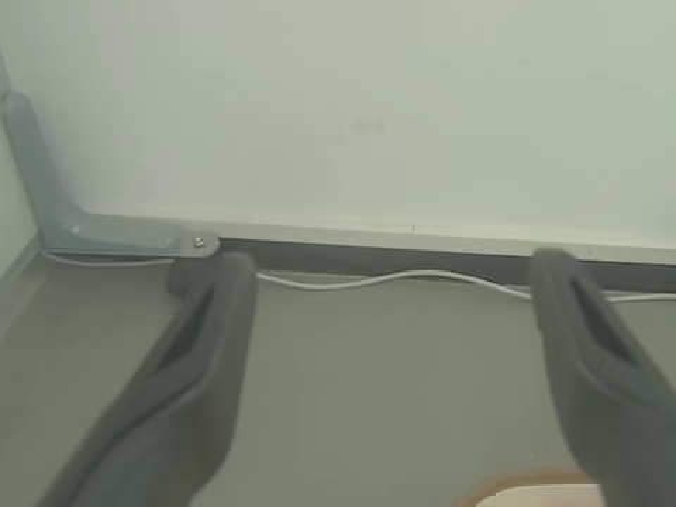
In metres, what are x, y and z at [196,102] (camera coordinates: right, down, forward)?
(-0.158, -0.173, 0.793)

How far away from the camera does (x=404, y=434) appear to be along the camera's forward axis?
2.311ft

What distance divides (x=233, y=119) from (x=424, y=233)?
0.267m

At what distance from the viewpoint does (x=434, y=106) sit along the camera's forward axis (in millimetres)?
749

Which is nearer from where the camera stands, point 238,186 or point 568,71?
point 568,71

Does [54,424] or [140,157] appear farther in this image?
[140,157]

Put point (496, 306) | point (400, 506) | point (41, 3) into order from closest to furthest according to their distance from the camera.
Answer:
point (400, 506) → point (41, 3) → point (496, 306)

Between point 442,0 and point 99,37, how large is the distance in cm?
37.1

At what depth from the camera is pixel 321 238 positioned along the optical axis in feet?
2.876

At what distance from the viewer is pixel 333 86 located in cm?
75.5

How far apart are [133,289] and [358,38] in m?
0.435

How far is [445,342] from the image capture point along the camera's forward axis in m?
0.804

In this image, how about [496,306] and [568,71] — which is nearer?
[568,71]

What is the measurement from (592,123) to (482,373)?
0.997 ft

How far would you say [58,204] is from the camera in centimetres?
85.6

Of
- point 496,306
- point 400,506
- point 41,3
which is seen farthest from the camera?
point 496,306

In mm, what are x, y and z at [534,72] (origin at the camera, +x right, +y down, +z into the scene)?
(209, -192, 706)

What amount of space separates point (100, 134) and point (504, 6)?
1.611ft

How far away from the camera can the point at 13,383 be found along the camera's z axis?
0.794 m

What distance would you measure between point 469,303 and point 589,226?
17.5 centimetres

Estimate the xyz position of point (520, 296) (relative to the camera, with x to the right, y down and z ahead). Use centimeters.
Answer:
(22.9, 5.3, 84.4)

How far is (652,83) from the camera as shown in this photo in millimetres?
692

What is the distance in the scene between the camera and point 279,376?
77.7 centimetres
